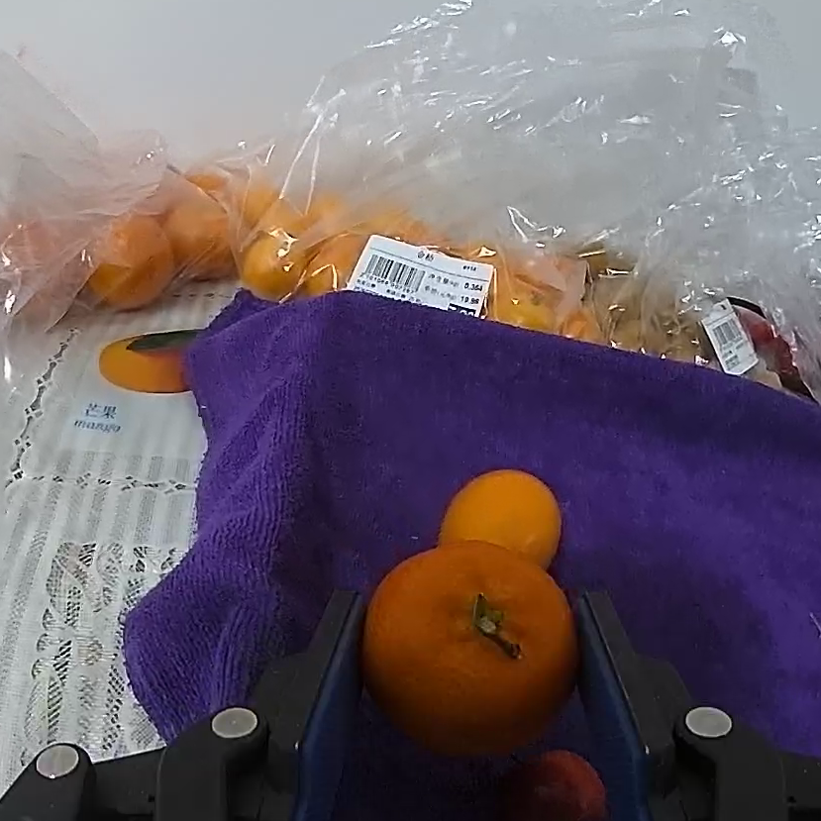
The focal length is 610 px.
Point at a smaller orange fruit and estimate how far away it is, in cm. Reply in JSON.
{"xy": [501, 516], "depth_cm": 15.6}
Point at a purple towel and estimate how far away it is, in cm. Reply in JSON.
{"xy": [675, 478], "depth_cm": 23.5}
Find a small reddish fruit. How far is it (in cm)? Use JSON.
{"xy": [554, 798], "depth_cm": 11.0}
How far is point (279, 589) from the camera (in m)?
0.11
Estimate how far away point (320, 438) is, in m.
0.16
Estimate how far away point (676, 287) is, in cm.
28.3
